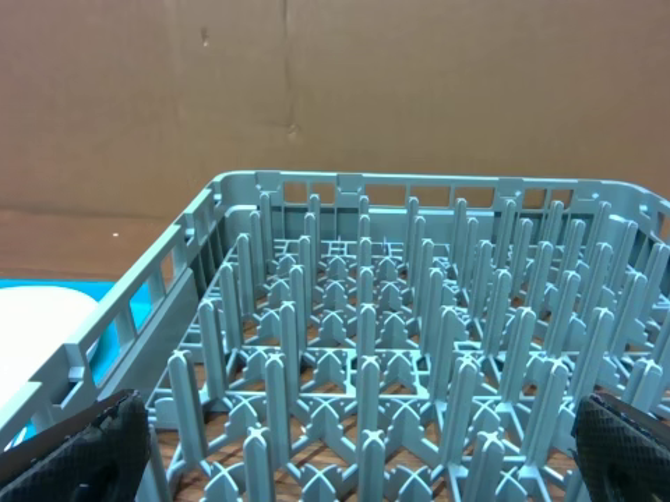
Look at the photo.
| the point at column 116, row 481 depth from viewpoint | 8.6 centimeters |
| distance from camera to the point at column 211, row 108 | 58.8 centimeters |
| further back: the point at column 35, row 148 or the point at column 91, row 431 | The point at column 35, row 148 |
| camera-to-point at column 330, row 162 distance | 60.0 centimeters |
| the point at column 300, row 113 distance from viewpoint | 57.8 centimeters |
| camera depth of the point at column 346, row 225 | 55.1 centimeters |
